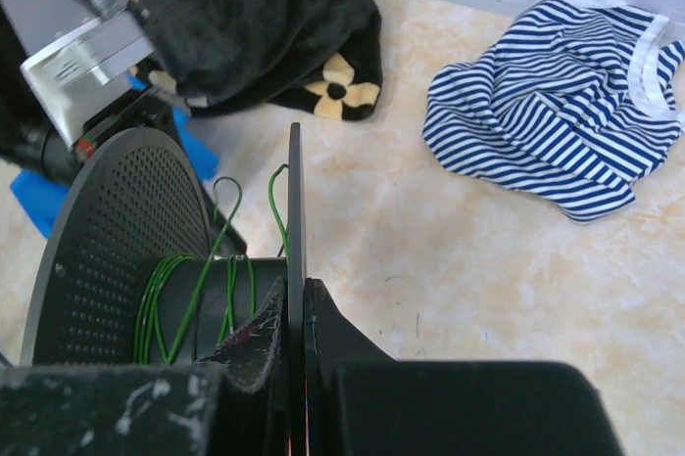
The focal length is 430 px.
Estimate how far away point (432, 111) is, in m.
0.469
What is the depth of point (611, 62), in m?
0.402
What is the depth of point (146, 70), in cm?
57.6
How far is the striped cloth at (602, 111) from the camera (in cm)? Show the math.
Real size ≈ 19.5 cm
Endpoints: (476, 61), (674, 141)
Apparent size = sqrt((674 - 476)^2 + (141 - 61)^2) = 214 px
Distance from the camera = focal length * real size / apparent size = 430 * 19.5 / 214 = 39.2 cm
